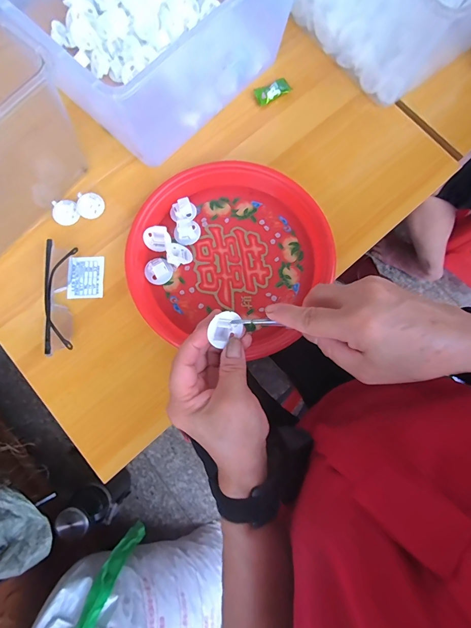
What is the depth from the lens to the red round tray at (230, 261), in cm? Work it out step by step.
Edges: (124, 261), (335, 261)
True size parallel to the image plane ≈ 25.2 cm
Size in the image = 335 − 124 = 211 px
Focal length ≈ 320 px
Distance = focal length × true size / size in the image = 320 × 25.2 / 211 = 38.2 cm
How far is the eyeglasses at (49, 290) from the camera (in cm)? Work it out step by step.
Edges: (52, 240), (46, 356)
True size parallel to the image plane ≈ 13.5 cm
Size in the image = √((52 − 46)² + (356 − 240)²) = 116 px
Distance = focal length × true size / size in the image = 320 × 13.5 / 116 = 37.2 cm
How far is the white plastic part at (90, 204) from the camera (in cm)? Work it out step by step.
Edges: (76, 206), (105, 206)
True size parallel to the image plane ≈ 3.7 cm
Size in the image = 105 − 76 = 29 px
Distance = focal length × true size / size in the image = 320 × 3.7 / 29 = 40.8 cm
